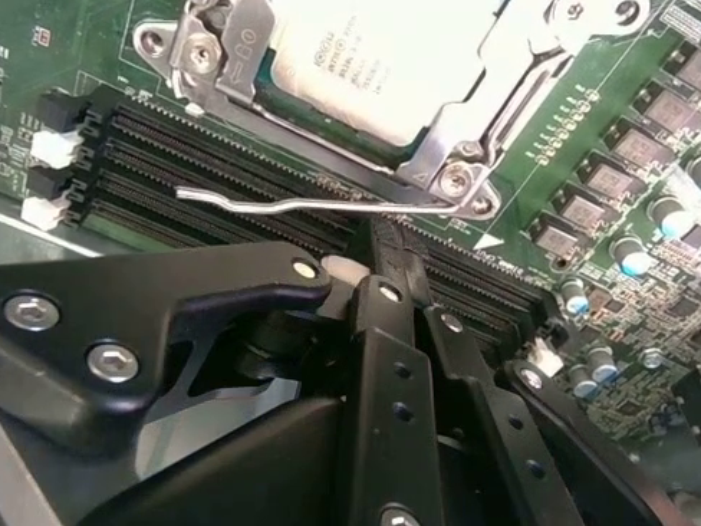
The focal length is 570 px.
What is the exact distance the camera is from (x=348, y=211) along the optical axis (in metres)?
0.160

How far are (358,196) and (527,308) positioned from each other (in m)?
0.063

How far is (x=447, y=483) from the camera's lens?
0.082 metres

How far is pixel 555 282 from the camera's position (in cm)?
17.3

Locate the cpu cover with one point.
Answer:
(226, 51)

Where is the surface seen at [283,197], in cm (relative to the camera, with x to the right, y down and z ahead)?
(-1.9, -1.8, 15.9)

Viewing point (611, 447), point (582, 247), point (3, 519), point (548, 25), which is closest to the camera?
point (3, 519)

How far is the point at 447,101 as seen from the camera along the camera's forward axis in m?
0.136

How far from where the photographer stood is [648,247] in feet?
0.539

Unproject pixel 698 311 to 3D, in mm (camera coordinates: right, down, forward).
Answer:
(108, 15, 176)

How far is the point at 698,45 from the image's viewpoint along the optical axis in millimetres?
131

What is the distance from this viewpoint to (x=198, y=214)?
16.4 cm

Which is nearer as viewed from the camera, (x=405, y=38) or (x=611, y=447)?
(x=611, y=447)

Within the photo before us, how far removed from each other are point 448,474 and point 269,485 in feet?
0.098

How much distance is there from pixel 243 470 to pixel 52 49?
0.122 metres

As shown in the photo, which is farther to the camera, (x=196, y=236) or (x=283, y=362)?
(x=196, y=236)

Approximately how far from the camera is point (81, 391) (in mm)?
63

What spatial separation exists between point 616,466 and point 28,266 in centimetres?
10.0

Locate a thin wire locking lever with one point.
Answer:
[254, 207]
